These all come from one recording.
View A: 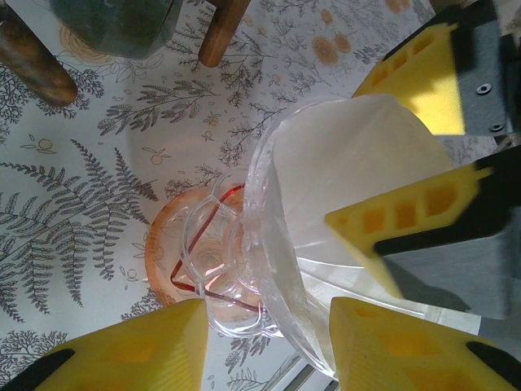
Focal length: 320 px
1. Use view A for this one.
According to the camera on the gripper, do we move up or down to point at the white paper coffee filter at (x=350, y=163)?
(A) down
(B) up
B
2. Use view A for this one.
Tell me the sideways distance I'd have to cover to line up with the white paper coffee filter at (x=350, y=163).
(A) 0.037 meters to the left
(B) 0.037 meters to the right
B
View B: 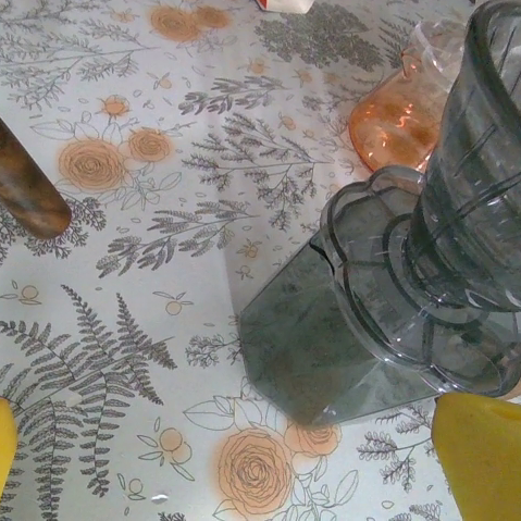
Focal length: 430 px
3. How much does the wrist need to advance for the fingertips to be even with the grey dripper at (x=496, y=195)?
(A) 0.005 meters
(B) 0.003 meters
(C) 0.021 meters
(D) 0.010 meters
C
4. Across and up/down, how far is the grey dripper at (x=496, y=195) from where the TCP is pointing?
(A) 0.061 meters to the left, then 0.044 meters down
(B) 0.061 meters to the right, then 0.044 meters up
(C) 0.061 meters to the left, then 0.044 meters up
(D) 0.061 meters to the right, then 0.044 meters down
B
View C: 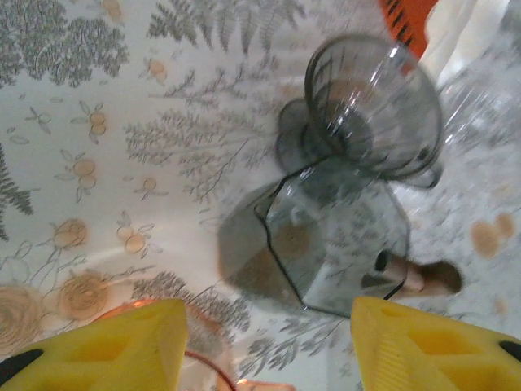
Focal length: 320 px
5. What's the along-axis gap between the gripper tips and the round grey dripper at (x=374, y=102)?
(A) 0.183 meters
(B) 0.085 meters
A
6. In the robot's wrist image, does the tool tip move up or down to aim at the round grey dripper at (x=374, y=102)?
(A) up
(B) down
A
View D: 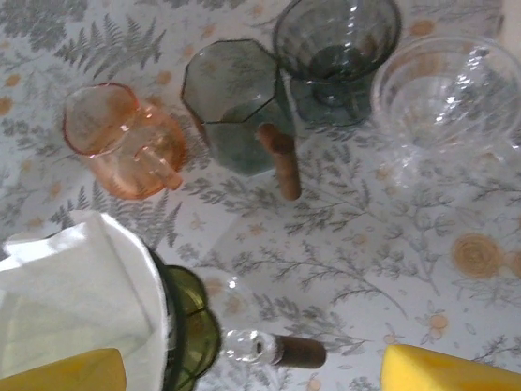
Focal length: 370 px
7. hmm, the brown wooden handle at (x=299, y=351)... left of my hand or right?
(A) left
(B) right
B
